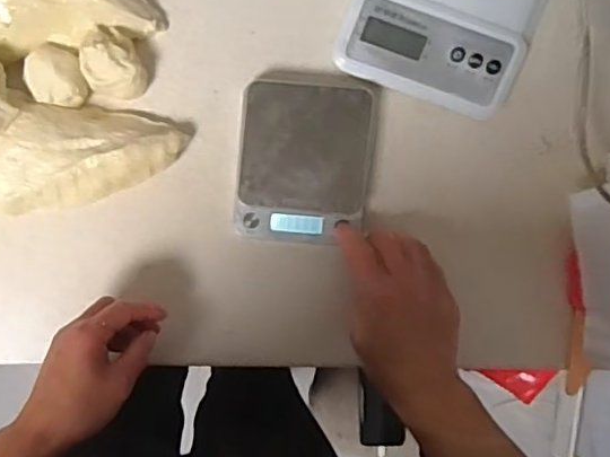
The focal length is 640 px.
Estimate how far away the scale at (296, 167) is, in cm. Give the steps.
Endpoints: (303, 71), (303, 242)
Real span ≈ 13.9 cm
Apparent span = 242 - 71 = 171 px
Depth = focal length · real span / apparent span = 640 · 13.9 / 171 = 52.0 cm
